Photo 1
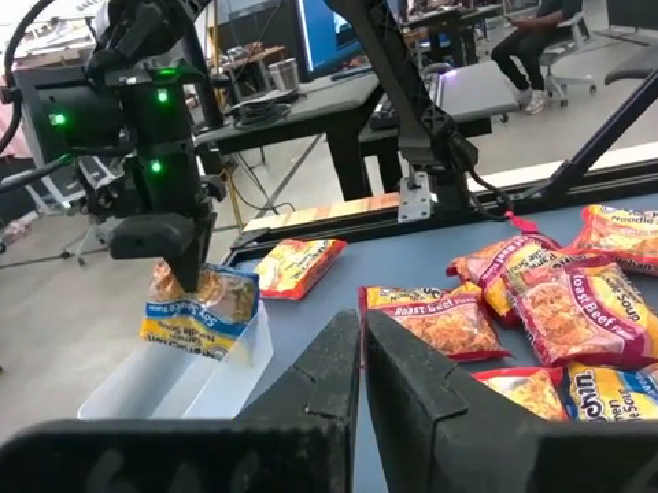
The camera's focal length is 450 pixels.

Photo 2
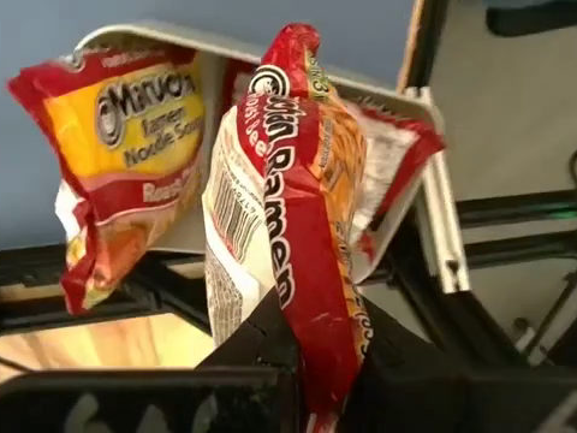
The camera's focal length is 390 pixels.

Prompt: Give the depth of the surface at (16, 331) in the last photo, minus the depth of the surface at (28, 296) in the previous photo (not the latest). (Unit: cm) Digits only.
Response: -294.5

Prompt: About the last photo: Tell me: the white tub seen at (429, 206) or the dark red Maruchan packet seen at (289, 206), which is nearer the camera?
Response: dark red Maruchan packet

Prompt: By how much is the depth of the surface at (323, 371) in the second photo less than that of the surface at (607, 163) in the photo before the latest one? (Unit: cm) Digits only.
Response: 61.9

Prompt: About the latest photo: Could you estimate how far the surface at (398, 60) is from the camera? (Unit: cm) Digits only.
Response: 27.8

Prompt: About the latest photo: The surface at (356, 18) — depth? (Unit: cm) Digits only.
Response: 25.4

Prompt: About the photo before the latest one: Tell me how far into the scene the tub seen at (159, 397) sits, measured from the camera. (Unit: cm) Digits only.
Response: 46.8

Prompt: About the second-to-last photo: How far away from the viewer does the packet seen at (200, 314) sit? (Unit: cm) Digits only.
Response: 44.8

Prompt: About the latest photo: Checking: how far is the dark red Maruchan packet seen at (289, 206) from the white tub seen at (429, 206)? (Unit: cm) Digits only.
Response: 22.4

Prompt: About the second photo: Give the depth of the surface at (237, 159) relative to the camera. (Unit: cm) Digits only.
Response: 10.8

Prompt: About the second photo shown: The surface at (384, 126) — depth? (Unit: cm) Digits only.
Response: 21.9

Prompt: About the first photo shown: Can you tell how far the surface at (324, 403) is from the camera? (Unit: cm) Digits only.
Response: 6.2

